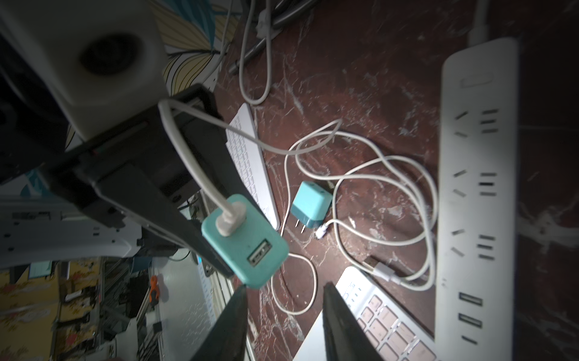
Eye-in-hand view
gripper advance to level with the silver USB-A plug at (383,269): 3.3in.
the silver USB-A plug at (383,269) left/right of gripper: Right.
